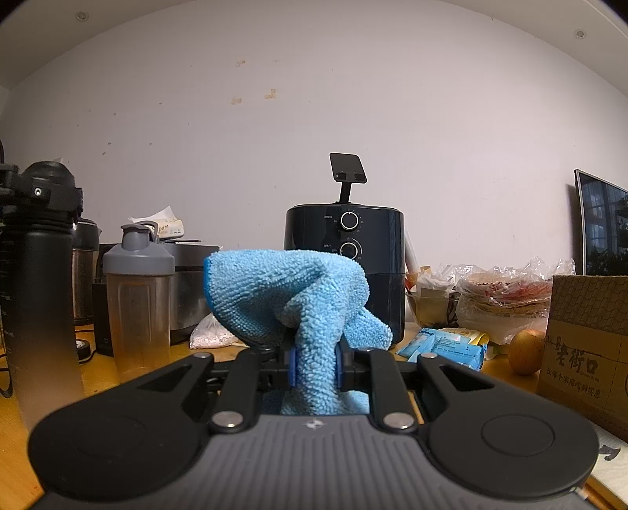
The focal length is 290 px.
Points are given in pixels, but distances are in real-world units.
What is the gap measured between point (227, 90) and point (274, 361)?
3.995ft

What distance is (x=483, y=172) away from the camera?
0.965 meters

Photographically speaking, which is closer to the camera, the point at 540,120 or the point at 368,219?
the point at 368,219

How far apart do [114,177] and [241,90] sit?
0.653 metres

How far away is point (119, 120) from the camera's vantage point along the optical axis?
101.5 centimetres

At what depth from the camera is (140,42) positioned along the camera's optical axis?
1.011 metres

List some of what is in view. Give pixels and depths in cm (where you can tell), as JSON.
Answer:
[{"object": "fruit", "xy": [526, 353], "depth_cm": 35.4}, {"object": "grey-lidded shaker bottle", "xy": [137, 298], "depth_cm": 28.3}, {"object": "black air fryer", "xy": [386, 261], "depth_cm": 54.9}, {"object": "cardboard box", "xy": [585, 345]}, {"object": "light blue microfibre cloth", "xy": [275, 290], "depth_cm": 12.4}]

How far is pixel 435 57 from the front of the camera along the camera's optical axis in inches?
38.06

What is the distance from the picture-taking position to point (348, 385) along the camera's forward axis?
9.4cm

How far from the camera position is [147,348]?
29.2cm

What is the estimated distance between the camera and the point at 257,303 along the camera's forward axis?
124mm

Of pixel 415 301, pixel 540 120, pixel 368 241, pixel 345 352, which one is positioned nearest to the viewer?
pixel 345 352

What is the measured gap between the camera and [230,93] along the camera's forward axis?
3.281ft

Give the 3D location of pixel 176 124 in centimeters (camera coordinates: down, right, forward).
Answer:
(-57.6, -55.6, 100.7)

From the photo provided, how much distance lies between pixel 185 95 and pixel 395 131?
878 millimetres

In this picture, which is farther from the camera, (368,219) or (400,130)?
(400,130)

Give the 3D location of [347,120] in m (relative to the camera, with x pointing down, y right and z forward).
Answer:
(-0.536, 0.130, 0.985)

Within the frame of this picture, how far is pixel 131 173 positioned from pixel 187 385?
1.258 m
